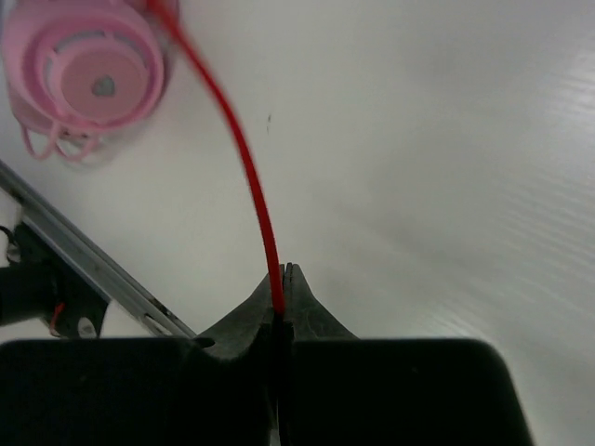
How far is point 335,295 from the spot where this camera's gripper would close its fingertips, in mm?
98

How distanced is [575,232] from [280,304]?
154mm

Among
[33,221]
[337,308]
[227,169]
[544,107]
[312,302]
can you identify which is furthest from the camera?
[33,221]

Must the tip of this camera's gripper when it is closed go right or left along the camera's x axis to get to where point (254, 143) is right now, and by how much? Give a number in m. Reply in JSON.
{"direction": "left", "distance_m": 0.027}

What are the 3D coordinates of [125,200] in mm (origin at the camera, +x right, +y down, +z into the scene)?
(-164, -24, 346)

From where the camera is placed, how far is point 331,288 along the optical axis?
241 mm

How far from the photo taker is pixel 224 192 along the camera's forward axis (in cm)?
28.2

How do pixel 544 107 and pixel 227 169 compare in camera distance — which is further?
pixel 227 169

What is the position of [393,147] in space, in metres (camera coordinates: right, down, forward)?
(0.055, -0.045, 0.212)

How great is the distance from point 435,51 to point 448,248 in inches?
4.22

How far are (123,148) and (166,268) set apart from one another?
12.2 cm

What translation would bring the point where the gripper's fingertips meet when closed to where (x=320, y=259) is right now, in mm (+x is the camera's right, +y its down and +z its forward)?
(19, 3, 94)

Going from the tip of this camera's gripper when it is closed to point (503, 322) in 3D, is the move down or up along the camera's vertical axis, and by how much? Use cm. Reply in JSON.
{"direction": "down", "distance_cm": 3.1}

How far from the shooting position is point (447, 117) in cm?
19.6

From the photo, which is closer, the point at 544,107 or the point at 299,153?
the point at 544,107

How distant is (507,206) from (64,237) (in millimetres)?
431

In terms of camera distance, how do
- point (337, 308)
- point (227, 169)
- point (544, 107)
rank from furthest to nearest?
point (227, 169), point (337, 308), point (544, 107)

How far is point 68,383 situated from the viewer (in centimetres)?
3.1

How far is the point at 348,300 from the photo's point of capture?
0.771ft

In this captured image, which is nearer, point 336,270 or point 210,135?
point 336,270

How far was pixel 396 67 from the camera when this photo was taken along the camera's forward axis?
0.682 ft

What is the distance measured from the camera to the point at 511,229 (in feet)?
0.606

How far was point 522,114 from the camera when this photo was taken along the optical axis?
17.9 centimetres

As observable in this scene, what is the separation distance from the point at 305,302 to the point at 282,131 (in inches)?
6.79

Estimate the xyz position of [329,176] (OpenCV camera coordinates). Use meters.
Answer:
(0.019, -0.032, 0.235)

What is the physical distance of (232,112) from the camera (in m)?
0.270

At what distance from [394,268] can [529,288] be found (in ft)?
0.226
